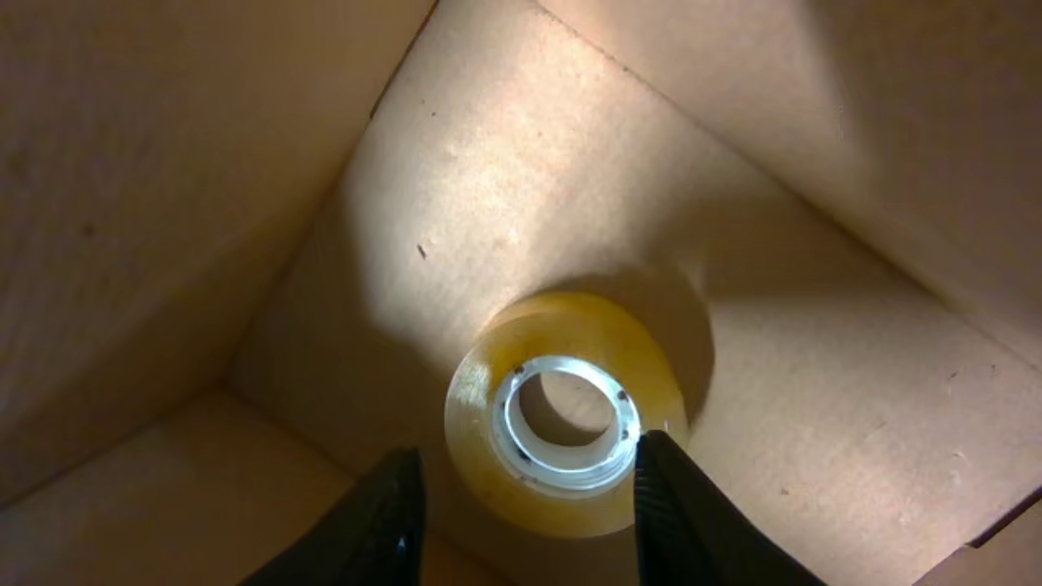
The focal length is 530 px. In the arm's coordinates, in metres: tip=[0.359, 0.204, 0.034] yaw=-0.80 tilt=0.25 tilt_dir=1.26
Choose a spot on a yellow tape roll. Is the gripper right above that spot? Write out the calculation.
Yellow tape roll: at (556, 487)
Going straight down, the gripper lands at: (535, 396)
Offset right in the image ≈ 0.006 m
Offset up in the image ≈ -0.015 m
Image right, in the arm's axes = (cos(yaw), sin(yaw)) = (cos(-0.80), sin(-0.80)) = (0.697, -0.717)
Image up, in the arm's axes = (-sin(yaw), cos(yaw)) = (0.717, 0.697)
Move = offset right × image right + offset up × image up = 0.006 × (0.697, -0.717) + (-0.015) × (0.717, 0.697) = (-0.007, -0.015) m
New position = tip + move = (0.359, 0.204) + (-0.007, -0.015) = (0.352, 0.189) m
Length of the move = √((-0.007)² + (-0.015)²) = 0.017 m
Lined up (within 0.02 m)? 0.017 < 0.02, so yes
